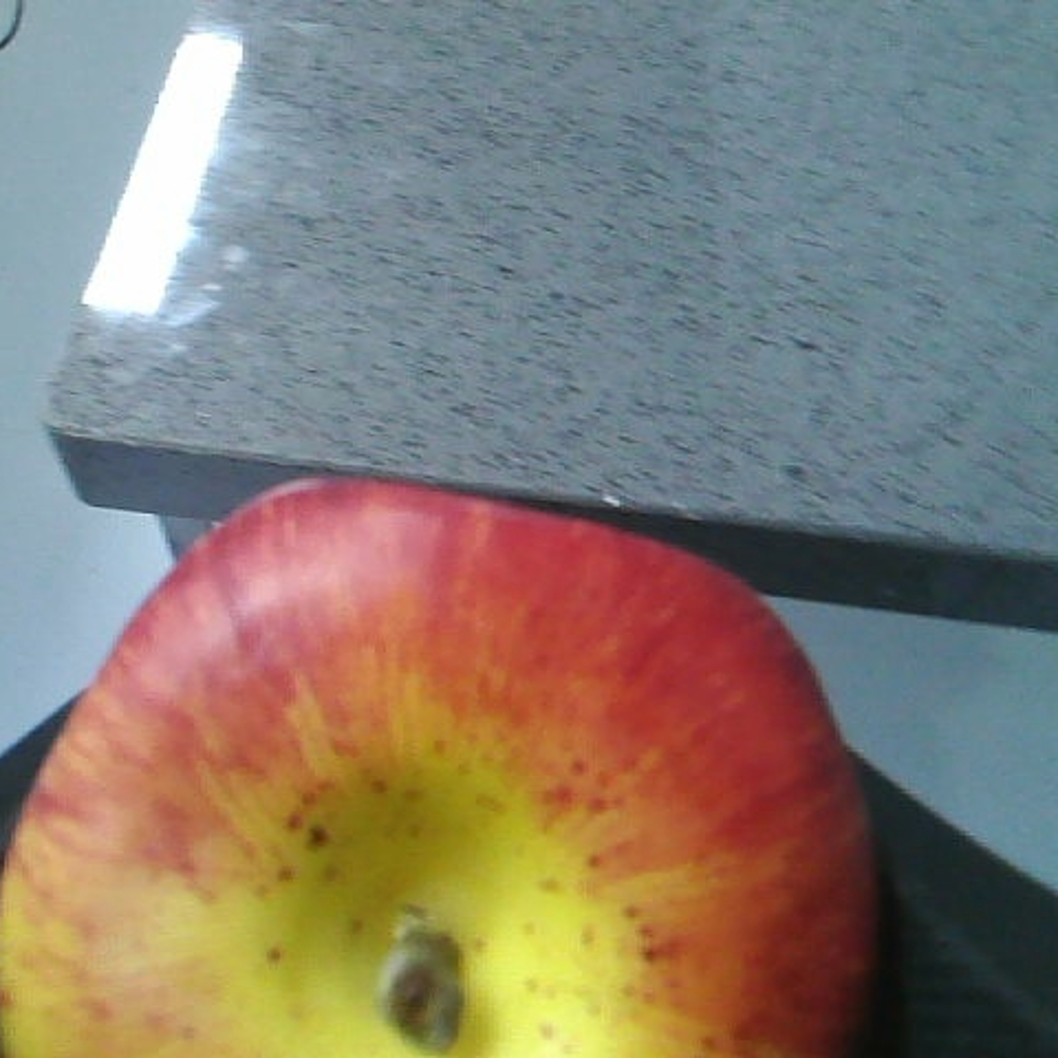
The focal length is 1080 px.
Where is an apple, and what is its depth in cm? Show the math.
Location: (441, 796)
Endpoints: (40, 769), (849, 769)
Apparent span = 849 - 40 = 809 px
Actual span ~ 6.1 cm
Depth = focal length * actual span / apparent span = 1080 * 6.1 / 809 = 8.1 cm
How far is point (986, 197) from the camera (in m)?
0.373
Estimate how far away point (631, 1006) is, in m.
0.074
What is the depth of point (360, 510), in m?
0.089
